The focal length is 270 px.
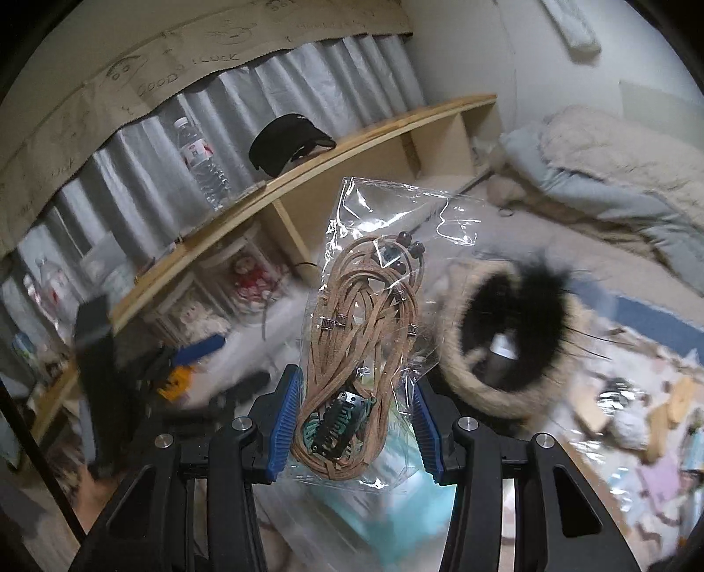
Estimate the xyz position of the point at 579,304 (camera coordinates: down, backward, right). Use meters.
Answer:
(0.003, -0.192, 0.213)

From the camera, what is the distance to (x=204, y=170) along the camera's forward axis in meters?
0.441

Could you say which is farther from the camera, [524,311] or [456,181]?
[456,181]

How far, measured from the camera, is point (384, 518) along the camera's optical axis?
6.05 inches

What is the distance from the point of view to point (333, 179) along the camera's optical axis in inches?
32.42

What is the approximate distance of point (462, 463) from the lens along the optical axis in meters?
0.063

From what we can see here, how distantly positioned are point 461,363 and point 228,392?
0.653 feet

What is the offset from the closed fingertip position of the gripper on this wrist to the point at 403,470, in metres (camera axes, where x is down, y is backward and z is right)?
(0.091, -0.045, 0.036)

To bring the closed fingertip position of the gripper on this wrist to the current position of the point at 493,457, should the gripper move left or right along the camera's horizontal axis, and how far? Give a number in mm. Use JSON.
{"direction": "right", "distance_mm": 37}

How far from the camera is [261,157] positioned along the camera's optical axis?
1.742ft

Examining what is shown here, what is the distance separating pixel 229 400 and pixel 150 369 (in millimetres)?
92

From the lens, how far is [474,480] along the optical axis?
2.04 inches

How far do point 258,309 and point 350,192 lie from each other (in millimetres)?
543

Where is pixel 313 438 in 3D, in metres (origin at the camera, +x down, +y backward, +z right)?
(0.059, -0.105, -0.017)

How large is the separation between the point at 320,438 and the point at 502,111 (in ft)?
4.220

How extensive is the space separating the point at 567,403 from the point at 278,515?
448 mm

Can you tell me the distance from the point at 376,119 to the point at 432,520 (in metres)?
1.136

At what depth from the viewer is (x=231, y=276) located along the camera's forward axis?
62.8 cm

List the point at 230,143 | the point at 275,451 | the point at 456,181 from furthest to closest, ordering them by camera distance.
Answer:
the point at 456,181, the point at 230,143, the point at 275,451

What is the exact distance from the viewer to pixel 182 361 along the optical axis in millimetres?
218

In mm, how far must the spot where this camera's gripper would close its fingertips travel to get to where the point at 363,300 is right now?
37

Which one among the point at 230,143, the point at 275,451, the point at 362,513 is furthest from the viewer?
the point at 230,143

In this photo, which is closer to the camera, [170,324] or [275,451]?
[275,451]

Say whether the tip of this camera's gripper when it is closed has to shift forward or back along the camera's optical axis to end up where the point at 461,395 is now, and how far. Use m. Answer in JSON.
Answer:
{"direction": "forward", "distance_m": 0.092}

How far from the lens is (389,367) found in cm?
11.5

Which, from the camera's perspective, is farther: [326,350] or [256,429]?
[326,350]

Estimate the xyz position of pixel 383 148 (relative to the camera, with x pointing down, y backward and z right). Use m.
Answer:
(-0.566, -0.885, 0.106)
